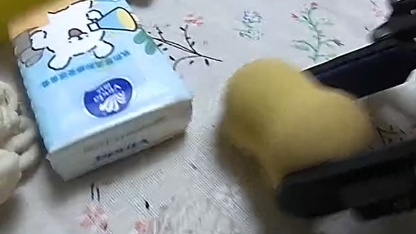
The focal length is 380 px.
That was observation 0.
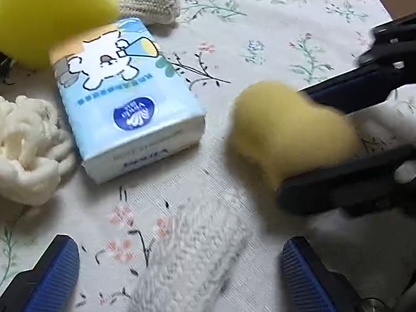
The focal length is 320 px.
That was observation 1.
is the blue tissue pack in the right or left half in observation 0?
left
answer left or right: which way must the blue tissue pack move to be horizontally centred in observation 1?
right
